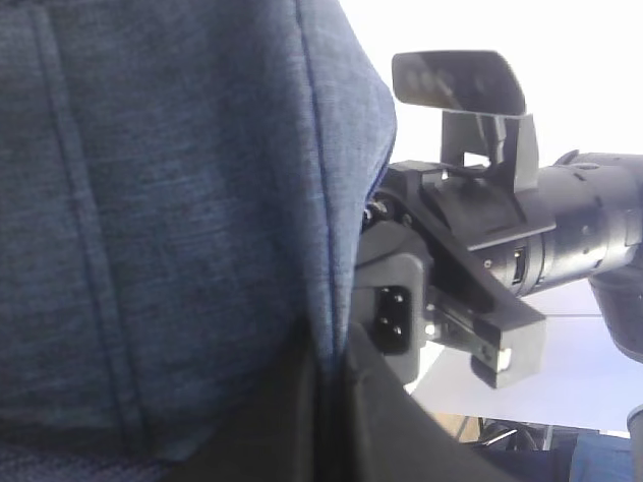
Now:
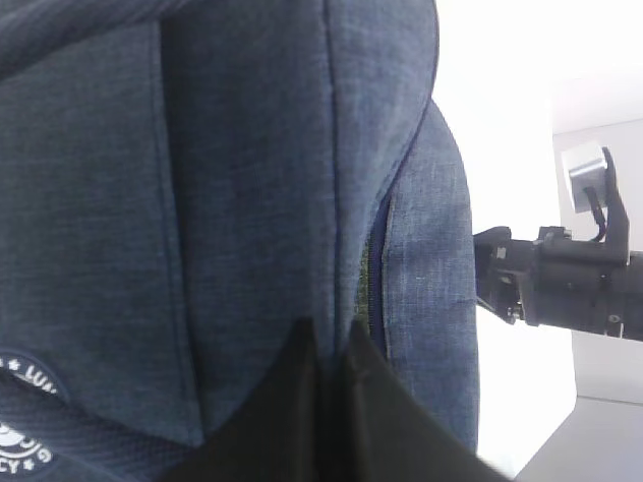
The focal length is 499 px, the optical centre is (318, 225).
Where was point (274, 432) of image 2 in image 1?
on the gripper
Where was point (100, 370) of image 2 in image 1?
out of view
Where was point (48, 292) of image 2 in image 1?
out of view
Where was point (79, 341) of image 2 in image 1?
out of view
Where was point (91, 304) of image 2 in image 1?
out of view
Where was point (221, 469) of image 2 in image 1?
on the gripper
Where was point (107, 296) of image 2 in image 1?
out of view
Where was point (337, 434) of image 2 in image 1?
on the gripper
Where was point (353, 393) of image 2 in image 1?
on the gripper
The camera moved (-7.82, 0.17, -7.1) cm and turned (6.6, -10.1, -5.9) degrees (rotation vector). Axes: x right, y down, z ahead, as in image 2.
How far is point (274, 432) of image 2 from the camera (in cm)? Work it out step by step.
Match in image 1: it moves with the camera, so can't triangulate
Depth by eye ≈ 7.3 cm
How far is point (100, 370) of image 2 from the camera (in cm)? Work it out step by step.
Match in image 1: out of view, so can't triangulate
Depth by eye ≈ 12.4 cm
